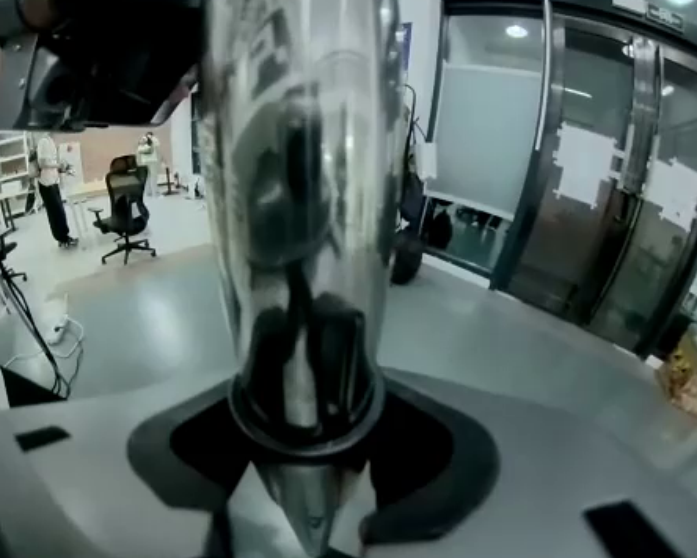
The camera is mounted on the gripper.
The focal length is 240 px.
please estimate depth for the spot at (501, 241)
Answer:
Around 2.09 meters.
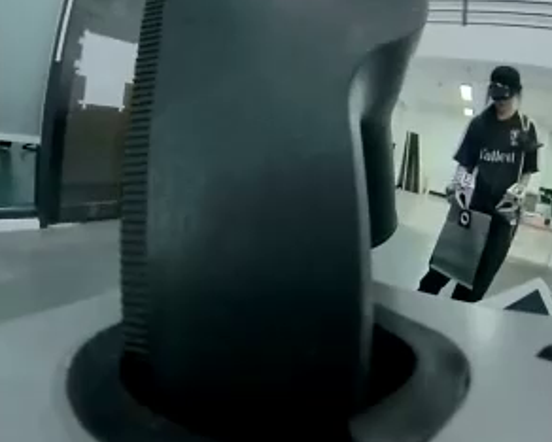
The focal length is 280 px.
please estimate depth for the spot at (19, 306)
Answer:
Around 1.21 meters.
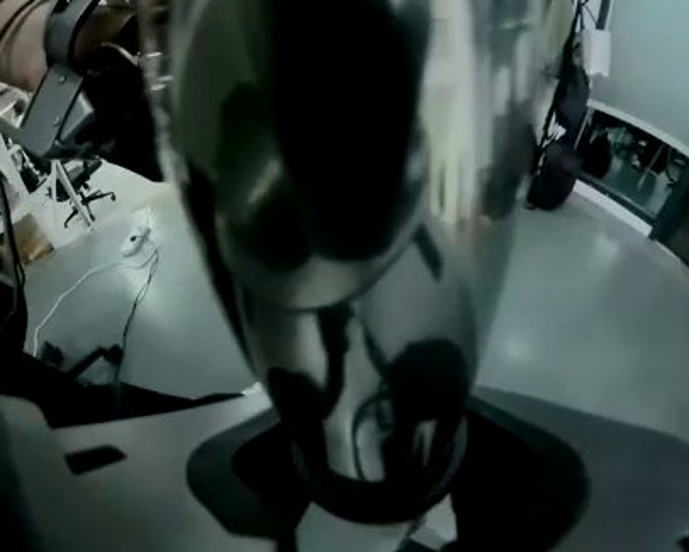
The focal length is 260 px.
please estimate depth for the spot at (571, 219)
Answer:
Around 1.24 meters.
